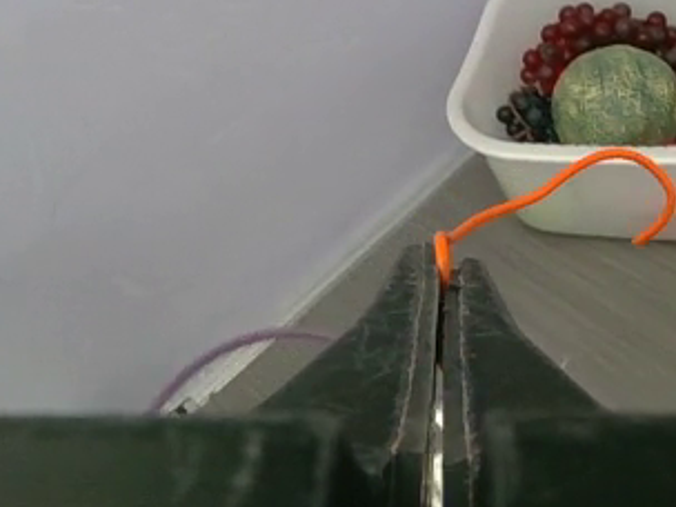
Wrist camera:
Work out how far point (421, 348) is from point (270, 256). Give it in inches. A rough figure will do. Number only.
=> 32
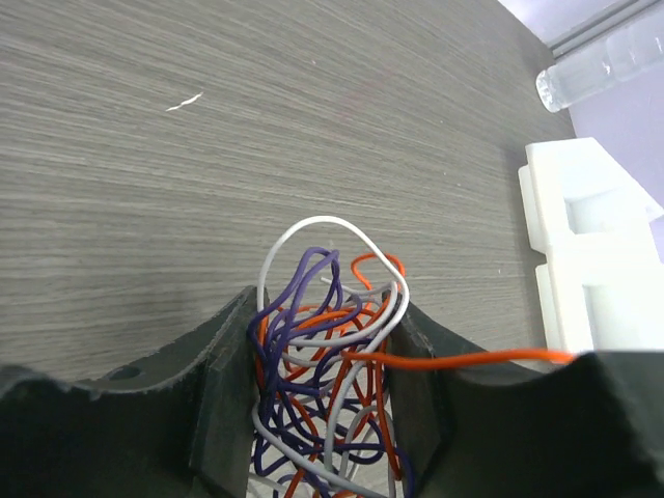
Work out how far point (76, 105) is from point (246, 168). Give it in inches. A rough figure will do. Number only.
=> 3
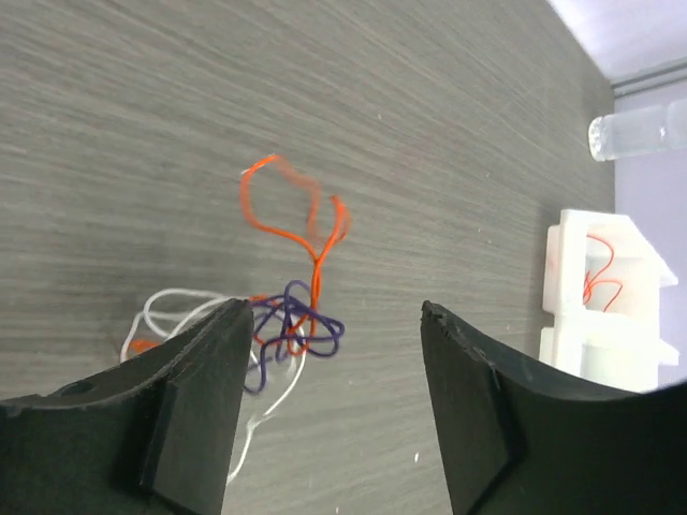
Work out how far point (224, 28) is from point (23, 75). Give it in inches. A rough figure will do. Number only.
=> 4
